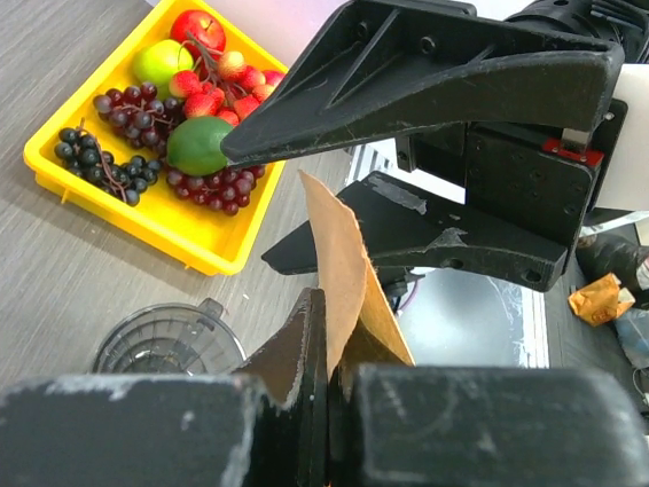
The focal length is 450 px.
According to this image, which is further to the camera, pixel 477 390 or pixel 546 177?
pixel 546 177

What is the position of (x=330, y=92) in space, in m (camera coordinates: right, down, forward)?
(0.002, -0.053, 0.158)

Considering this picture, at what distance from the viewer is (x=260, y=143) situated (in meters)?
0.150

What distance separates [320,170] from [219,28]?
265mm

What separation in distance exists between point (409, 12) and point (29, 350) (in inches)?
17.65

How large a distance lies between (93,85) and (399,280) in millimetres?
424

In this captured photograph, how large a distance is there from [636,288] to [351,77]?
11.074ft

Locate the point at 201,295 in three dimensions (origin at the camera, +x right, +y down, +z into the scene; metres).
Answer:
(-0.149, 0.063, 0.550)

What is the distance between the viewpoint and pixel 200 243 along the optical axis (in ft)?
1.862

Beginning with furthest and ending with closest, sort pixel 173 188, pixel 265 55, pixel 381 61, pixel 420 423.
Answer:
pixel 265 55, pixel 173 188, pixel 381 61, pixel 420 423

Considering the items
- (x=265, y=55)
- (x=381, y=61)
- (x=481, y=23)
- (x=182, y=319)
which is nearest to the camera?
(x=481, y=23)

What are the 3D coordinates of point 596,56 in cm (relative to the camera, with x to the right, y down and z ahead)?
(7.2, -4.9, 11.5)

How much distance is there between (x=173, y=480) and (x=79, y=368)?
0.487 meters

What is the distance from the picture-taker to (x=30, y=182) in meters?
0.482

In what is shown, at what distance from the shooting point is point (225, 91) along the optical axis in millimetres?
598

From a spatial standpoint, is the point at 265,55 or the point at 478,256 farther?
the point at 265,55

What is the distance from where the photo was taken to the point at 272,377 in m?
0.076

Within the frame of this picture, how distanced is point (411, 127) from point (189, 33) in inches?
22.47

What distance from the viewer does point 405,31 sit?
15.9 centimetres

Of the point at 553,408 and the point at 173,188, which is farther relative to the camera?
the point at 173,188

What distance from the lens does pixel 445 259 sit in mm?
192

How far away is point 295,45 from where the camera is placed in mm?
726

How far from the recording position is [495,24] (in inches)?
5.33
